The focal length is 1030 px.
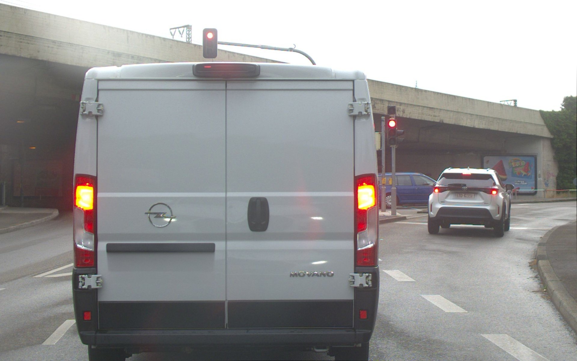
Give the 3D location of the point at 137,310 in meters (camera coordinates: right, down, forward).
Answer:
(-0.96, 0.86, 6.63)

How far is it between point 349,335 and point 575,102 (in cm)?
7094

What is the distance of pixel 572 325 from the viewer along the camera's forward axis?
409 inches

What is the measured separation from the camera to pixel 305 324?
6.66 meters

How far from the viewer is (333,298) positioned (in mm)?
6726

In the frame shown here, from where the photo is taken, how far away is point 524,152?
71766 millimetres

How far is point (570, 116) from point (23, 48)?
46.6 m

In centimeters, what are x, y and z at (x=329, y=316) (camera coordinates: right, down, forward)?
(28, 89, 662)

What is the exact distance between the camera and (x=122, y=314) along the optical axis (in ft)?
21.6

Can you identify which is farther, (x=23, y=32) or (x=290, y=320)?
(x=23, y=32)

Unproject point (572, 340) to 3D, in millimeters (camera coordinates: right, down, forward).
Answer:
(2627, 1491, 9447)

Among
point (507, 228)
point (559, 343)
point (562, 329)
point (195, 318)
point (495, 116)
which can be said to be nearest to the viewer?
point (195, 318)

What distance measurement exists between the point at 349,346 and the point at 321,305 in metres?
0.32

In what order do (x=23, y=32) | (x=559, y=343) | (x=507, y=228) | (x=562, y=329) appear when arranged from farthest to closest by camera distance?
(x=23, y=32) > (x=507, y=228) > (x=562, y=329) > (x=559, y=343)

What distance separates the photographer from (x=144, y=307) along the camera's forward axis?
262 inches

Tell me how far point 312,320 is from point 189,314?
0.80 m

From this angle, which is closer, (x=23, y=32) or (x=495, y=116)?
(x=23, y=32)

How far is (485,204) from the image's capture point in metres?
23.3

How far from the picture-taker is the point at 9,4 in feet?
119

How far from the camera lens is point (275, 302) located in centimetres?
673

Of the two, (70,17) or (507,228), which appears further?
(70,17)

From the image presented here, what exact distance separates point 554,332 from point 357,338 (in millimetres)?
4072

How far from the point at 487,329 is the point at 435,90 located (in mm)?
50040
